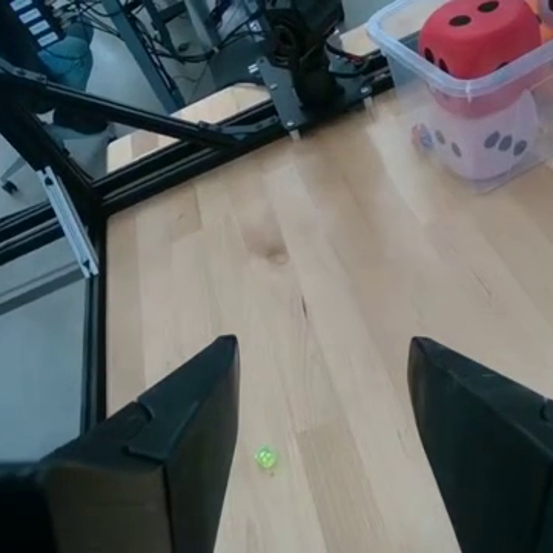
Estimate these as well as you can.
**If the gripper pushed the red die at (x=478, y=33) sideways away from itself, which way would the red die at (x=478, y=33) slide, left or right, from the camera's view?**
right

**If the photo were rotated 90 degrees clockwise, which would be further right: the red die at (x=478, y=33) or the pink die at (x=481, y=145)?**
the red die

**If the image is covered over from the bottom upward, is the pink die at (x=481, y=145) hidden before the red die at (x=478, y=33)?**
yes

